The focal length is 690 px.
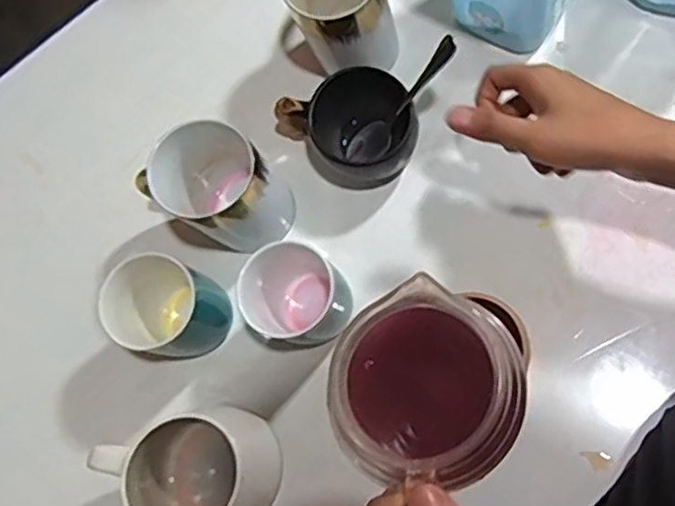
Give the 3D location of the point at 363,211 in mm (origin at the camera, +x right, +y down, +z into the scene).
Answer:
(26, -34, 573)

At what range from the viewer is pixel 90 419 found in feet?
1.898

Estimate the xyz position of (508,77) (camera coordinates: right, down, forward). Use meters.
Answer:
(0.115, -0.116, 0.443)

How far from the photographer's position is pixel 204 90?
2.196 feet

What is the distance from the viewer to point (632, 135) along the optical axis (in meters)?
0.375

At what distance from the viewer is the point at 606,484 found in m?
0.468

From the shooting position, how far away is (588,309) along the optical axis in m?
0.501

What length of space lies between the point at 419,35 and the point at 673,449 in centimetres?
38.7

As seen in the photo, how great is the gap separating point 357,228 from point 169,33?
0.834 ft

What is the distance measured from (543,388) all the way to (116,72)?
17.89 inches

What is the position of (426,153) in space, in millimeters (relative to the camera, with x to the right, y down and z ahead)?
(77, -81, 560)

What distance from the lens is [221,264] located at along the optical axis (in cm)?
58.9

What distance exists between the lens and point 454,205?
1.786 feet

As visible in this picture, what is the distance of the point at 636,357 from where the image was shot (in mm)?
486

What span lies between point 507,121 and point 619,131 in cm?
6.8

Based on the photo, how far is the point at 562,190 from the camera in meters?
0.520
